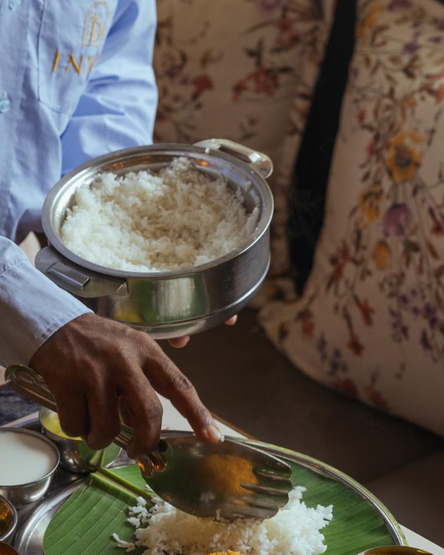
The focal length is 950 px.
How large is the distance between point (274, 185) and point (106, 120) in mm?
765

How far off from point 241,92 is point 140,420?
54.9 inches

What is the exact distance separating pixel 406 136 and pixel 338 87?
1.38 feet

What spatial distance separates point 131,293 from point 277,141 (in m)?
1.29

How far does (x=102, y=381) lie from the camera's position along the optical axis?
3.08 ft

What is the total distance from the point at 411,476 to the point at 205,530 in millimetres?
767

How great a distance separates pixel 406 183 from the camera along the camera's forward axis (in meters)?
1.83

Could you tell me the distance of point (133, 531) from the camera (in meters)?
1.09

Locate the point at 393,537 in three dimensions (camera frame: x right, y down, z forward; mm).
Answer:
(200, 301, 1088)

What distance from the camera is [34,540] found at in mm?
1067

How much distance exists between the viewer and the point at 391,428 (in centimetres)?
191

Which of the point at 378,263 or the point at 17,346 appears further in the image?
the point at 378,263

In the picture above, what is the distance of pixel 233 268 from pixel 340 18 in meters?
1.31

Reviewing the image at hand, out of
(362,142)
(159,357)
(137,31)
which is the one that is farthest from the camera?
(362,142)

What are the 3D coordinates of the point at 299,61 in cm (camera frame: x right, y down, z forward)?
(17, -49, 219)

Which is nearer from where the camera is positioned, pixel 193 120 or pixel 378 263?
pixel 378 263

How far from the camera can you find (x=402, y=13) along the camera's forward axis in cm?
203

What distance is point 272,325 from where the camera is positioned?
85.8 inches

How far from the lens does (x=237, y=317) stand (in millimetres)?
2273

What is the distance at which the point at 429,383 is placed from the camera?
5.88ft

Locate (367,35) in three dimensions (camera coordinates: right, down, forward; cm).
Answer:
(30, -51, 203)

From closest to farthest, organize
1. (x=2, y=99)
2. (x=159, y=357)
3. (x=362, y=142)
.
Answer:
(x=159, y=357)
(x=2, y=99)
(x=362, y=142)

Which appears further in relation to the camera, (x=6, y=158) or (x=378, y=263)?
(x=378, y=263)
